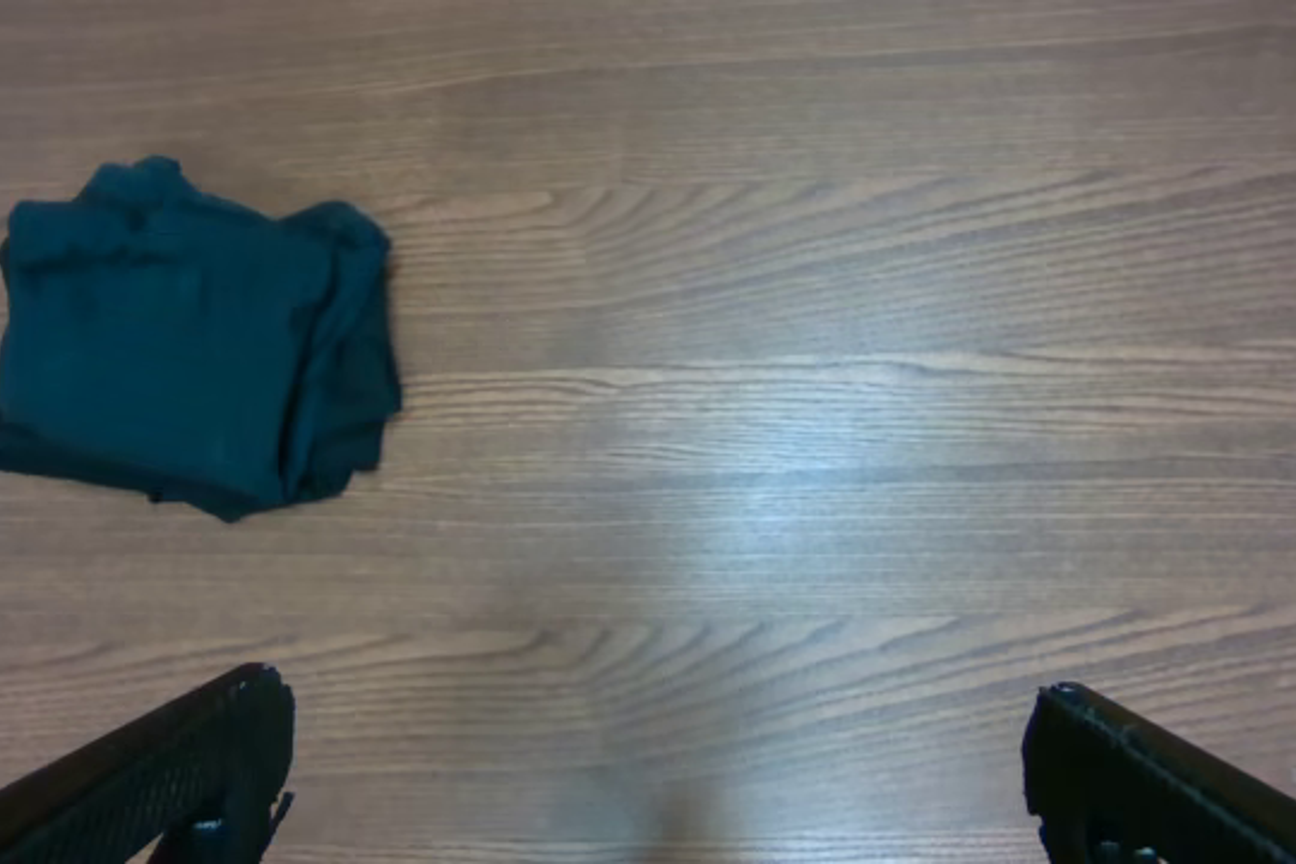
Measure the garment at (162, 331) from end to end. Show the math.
Physical size: about 21.6 cm
Opposite edges: (10, 300), (396, 380)
Size in pixels = sqrt((396 - 10)^2 + (380 - 300)^2) = 394 px
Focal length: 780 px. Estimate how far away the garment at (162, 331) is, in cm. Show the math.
Depth = focal length * physical size / size in pixels = 780 * 21.6 / 394 = 42.8 cm
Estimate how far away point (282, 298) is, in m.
0.43
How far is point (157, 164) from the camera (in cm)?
45.9
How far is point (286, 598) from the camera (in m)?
0.48
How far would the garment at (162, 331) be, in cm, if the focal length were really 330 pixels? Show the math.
Depth = focal length * physical size / size in pixels = 330 * 21.6 / 394 = 18.1 cm
